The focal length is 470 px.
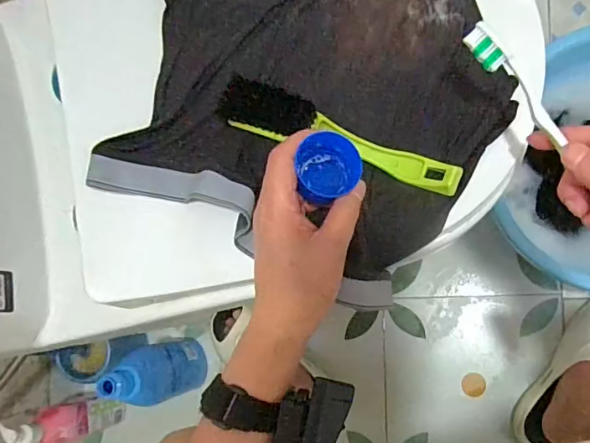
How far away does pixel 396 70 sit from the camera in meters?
0.409

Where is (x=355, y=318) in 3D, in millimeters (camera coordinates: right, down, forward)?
(110, 169, 804)

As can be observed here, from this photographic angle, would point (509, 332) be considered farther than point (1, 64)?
Yes

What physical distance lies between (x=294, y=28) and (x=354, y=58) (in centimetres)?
5.9

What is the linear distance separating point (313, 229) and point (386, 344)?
0.518 meters

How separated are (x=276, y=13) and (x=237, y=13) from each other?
0.035 m

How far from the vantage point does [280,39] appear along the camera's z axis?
0.439 meters

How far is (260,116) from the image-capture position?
43.2 cm

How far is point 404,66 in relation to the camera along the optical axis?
407 mm

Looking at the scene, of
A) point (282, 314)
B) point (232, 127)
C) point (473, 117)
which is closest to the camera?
point (282, 314)

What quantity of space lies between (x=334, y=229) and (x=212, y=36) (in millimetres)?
223

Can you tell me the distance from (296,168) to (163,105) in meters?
0.174

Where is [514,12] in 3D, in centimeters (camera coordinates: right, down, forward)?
(18.8, -17.6, 40.0)

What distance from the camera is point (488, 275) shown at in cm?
76.6

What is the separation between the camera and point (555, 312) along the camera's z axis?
722 millimetres

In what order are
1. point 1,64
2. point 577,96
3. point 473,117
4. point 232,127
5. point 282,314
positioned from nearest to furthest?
point 282,314
point 473,117
point 232,127
point 1,64
point 577,96

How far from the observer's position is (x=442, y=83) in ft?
1.304

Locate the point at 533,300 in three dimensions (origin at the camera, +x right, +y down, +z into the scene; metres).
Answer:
(0.404, 0.132, 0.738)

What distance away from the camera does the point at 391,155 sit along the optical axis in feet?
1.311

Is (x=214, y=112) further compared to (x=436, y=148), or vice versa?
(x=214, y=112)

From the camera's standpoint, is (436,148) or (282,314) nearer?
(282,314)

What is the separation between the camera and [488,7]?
40.5cm

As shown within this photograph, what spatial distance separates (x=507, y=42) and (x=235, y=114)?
24.0 cm
